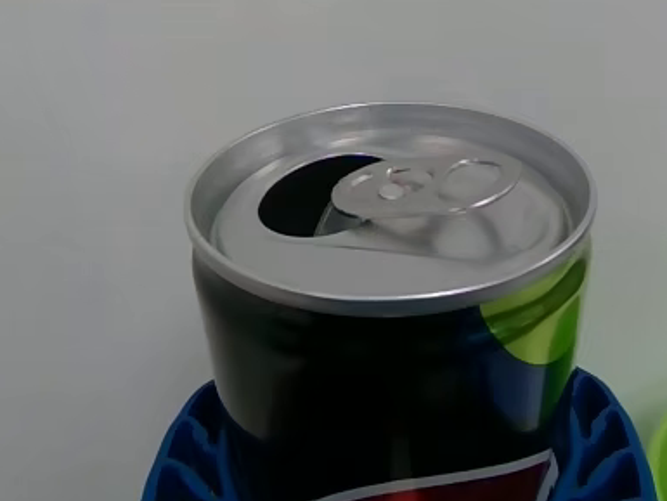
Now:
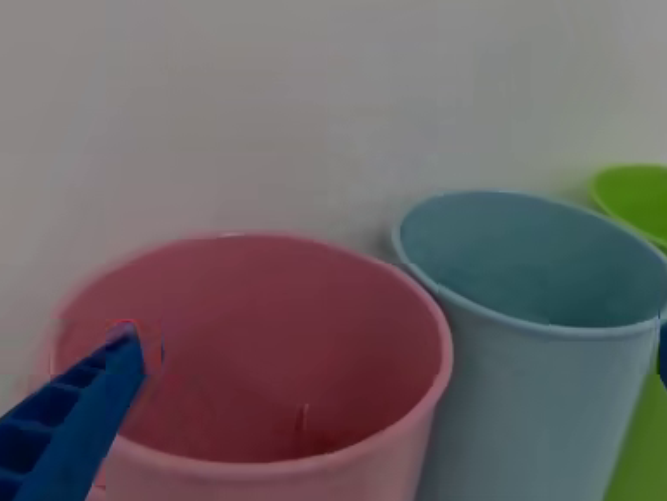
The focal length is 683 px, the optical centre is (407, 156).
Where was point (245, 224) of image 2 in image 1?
out of view
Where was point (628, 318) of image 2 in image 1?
out of view
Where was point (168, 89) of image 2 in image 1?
out of view
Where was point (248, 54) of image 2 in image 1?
out of view
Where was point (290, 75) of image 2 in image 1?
out of view
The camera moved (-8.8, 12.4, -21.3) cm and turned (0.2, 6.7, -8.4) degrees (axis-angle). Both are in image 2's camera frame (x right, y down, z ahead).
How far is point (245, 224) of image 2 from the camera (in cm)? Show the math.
In image 1: out of view, so can't triangulate
Depth by eye ≈ 38.4 cm
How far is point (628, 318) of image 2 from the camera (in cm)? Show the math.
In image 1: out of view, so can't triangulate
Depth by eye ≈ 41.4 cm
